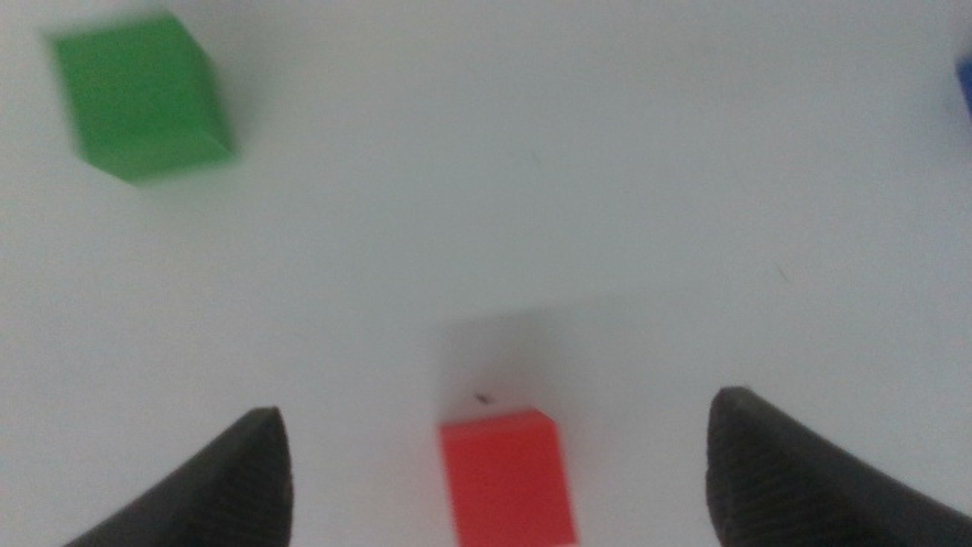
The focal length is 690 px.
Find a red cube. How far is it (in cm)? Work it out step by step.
Pixel: (509, 479)
Opposite edges: (449, 492), (565, 473)
Size in the image = √((565 − 449)² + (492 − 473)²) = 118 px
True size ≈ 4.4 cm
Distance = focal length × true size / size in the image = 690 × 4.4 / 118 = 25.7 cm
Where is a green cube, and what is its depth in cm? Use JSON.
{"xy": [142, 98], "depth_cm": 27.9}
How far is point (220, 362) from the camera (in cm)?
32.0
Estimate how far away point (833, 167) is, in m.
0.353
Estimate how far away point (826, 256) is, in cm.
34.8
